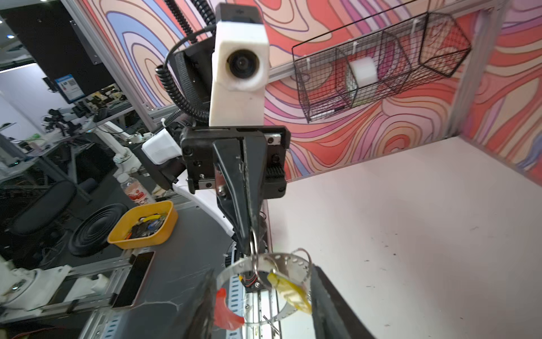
[request] On a slide of this picture viewed from its printed side, which way from the yellow tag near (288, 290) is the bottle near (132, 187), right or left?
[reply] left
[request] After a quarter turn to the left, which edge would the yellow tray near (147, 210) be closer to, the bottom or top?
[reply] bottom
[request] If the bottle near (132, 187) were moved slightly leftward in the frame, would it get farther from the yellow tag near (288, 290) in the image?
[reply] yes
